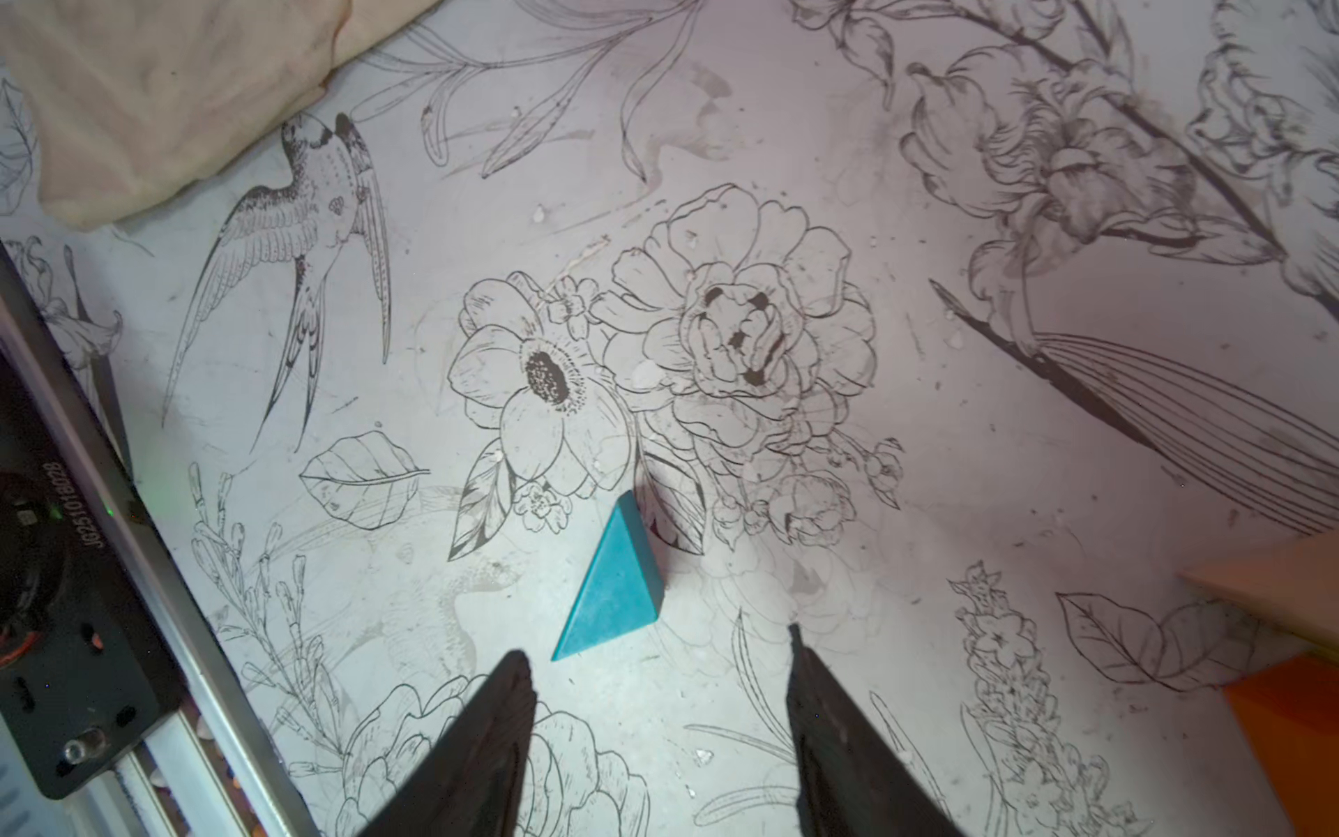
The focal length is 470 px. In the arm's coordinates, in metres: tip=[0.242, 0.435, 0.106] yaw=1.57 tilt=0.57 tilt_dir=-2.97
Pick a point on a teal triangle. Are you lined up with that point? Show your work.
Teal triangle: at (621, 594)
Going straight down, the gripper lands at: (686, 570)
Offset right in the picture ≈ -0.020 m
Offset up in the picture ≈ -0.002 m
Picture right, in the arm's axes = (cos(yaw), sin(yaw)) = (cos(1.57), sin(1.57)) = (0.001, 1.000)
Picture up, in the arm's axes = (-sin(yaw), cos(yaw)) = (-1.000, 0.001)
Move = offset right × picture right + offset up × picture up = -0.020 × (0.001, 1.000) + (-0.002) × (-1.000, 0.001) = (0.002, -0.020) m
New position = tip + move = (0.242, 0.435) + (0.002, -0.020) = (0.244, 0.415) m
Length of the move = √(0.002² + (-0.020)²) = 0.02010 m
Lined up (within 0.02 m)? 0.02010 ≥ 0.02, so no
